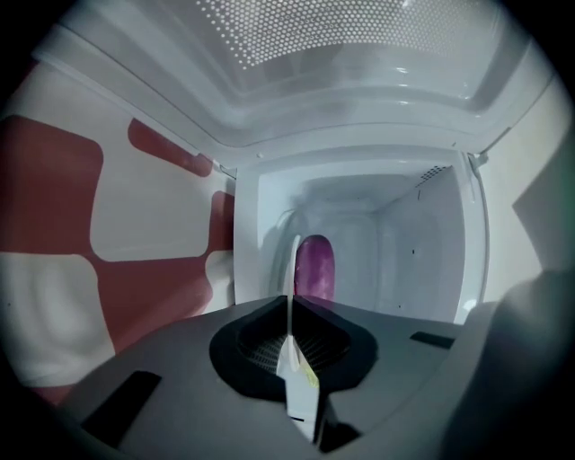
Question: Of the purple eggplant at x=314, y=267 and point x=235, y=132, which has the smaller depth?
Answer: point x=235, y=132

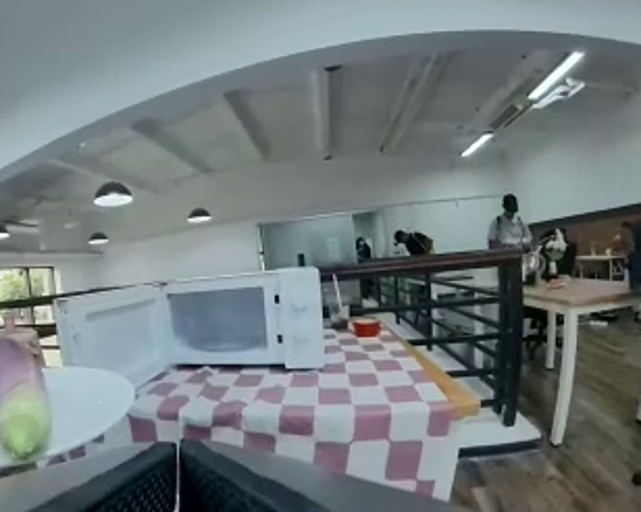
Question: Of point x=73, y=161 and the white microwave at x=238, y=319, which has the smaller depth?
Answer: white microwave at x=238, y=319

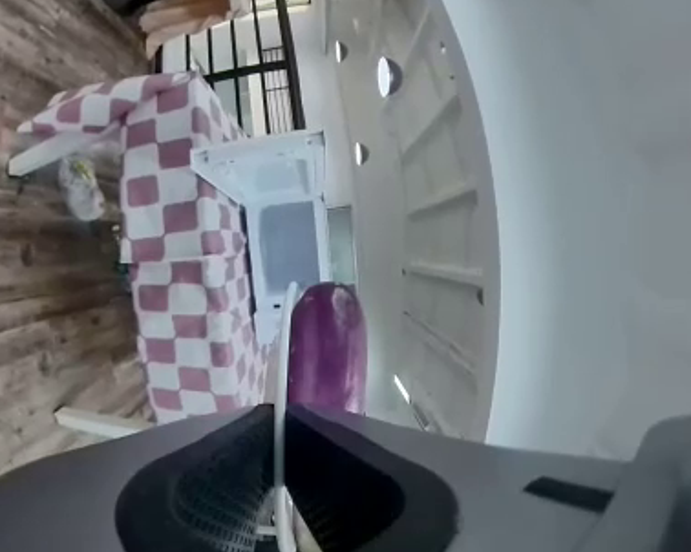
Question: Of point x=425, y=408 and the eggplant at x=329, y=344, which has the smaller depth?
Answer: eggplant at x=329, y=344

